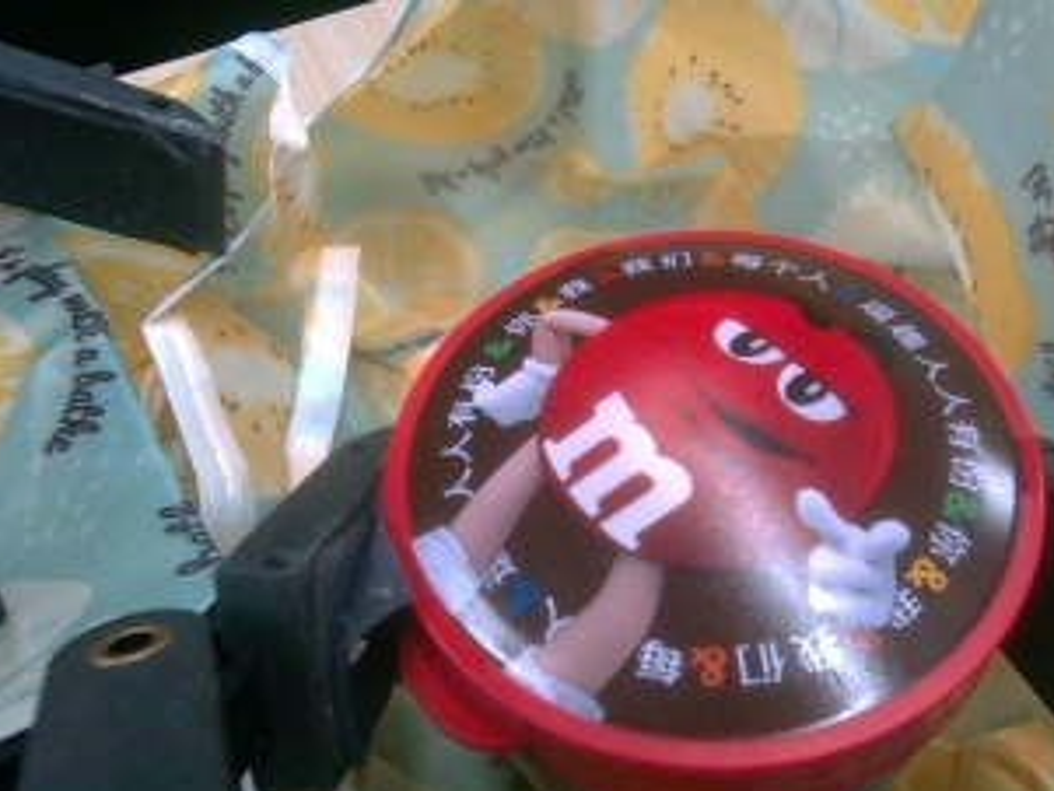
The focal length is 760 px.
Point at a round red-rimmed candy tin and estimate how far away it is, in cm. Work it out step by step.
Location: (716, 495)
Opposite edges: (390, 533), (1038, 533)
Apparent size = 1038 - 390 = 648 px
Actual size: about 5.3 cm
Distance = focal length * actual size / apparent size = 760 * 5.3 / 648 = 6.2 cm
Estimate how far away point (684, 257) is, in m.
0.080
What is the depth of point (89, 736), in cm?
4.7
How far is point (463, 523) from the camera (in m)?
0.063
